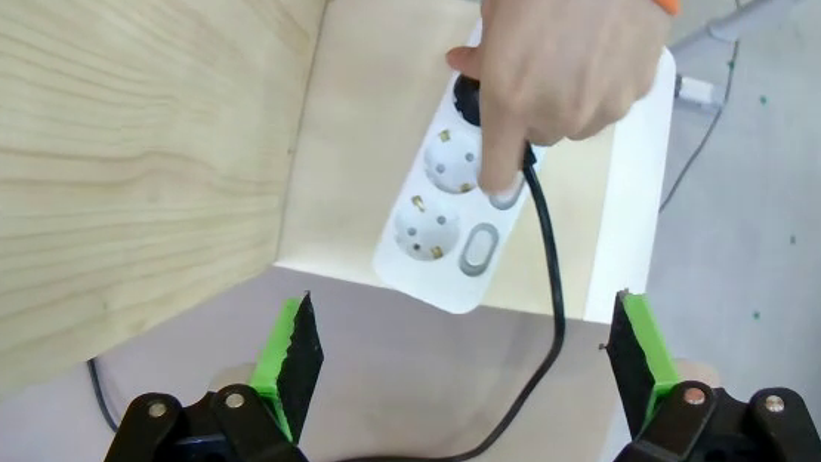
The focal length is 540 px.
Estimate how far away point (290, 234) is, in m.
0.338
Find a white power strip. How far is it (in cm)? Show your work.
Position in the image: (444, 236)
Endpoints: (408, 175), (515, 221)
Apparent size = √((515 − 408)² + (221 − 175)²) = 116 px
Real size ≈ 6.6 cm
Distance = focal length × real size ÷ apparent size = 540 × 6.6 ÷ 116 = 30.7 cm
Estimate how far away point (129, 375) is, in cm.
37.6
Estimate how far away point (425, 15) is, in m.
0.352
